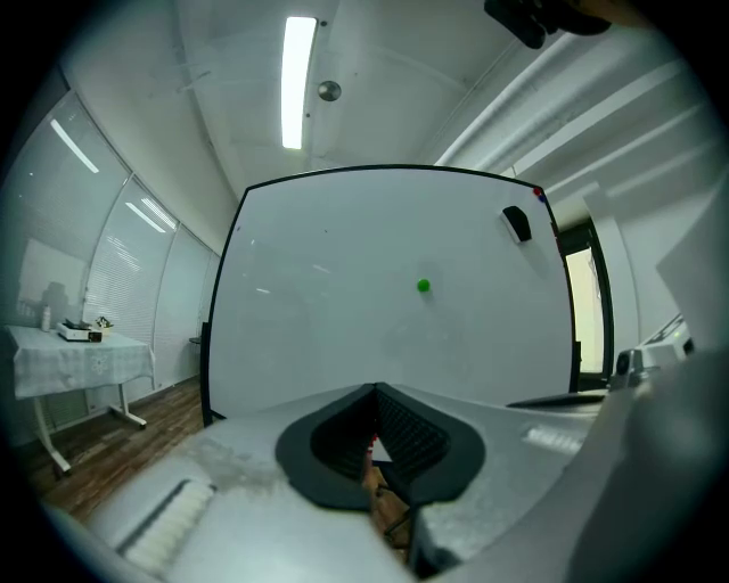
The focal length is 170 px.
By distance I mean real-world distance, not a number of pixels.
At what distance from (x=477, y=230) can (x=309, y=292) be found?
50.5 cm

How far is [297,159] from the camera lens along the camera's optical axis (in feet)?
6.300

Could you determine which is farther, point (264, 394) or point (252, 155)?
point (252, 155)

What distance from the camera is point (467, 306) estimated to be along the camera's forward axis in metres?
0.392

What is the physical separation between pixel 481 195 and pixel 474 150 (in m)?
0.380

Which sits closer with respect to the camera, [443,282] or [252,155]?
[443,282]

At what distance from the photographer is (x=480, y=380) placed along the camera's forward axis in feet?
1.156

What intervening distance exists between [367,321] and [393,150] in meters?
2.152

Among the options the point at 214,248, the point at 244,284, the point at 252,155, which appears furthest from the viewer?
the point at 214,248

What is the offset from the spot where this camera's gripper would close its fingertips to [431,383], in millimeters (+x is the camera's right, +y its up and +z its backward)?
(144, -160, -258)

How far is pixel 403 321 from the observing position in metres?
0.404

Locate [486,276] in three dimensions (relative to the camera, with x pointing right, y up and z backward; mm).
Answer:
(316, 46, -400)

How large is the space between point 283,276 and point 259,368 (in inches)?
10.96

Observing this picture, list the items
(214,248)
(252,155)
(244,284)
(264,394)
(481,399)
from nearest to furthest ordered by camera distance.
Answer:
(481,399)
(264,394)
(244,284)
(252,155)
(214,248)

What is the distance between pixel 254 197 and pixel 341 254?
481mm

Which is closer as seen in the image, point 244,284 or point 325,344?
point 325,344

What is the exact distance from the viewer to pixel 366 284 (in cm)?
43.4

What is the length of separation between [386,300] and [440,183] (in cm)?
41.5

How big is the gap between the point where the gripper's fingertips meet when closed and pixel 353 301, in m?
0.324

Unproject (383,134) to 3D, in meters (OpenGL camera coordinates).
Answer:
(0.175, 1.731, -1.473)

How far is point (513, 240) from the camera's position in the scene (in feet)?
1.342

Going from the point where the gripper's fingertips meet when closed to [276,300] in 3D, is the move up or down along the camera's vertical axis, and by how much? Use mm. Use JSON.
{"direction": "up", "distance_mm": 35}

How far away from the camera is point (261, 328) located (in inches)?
17.58

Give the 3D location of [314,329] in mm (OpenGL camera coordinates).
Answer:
(-135, -93, -427)

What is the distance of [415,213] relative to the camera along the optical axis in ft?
1.504

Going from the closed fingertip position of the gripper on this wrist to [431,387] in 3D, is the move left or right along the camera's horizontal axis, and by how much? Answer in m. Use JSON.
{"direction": "right", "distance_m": 0.144}

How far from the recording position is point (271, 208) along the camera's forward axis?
53.3 cm
